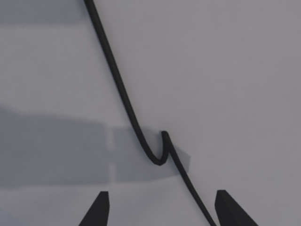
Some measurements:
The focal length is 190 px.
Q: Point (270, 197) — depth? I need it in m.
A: ~0.150 m
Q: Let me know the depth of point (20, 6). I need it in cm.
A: ~9.1 cm
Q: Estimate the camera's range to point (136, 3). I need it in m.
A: ~0.091 m
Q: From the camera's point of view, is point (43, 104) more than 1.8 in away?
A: yes
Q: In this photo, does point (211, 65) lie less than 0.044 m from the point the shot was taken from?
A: no
